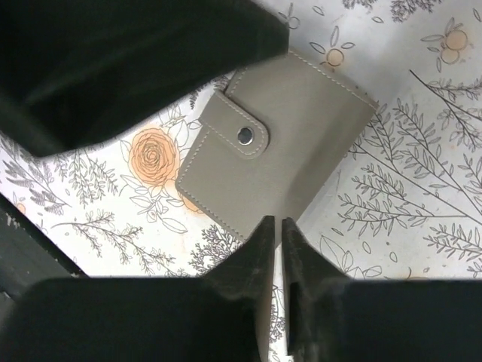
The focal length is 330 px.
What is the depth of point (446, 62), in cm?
16.5
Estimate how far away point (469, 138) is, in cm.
16.6
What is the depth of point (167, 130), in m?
0.216
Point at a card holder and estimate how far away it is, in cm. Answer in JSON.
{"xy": [286, 120], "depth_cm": 17.4}
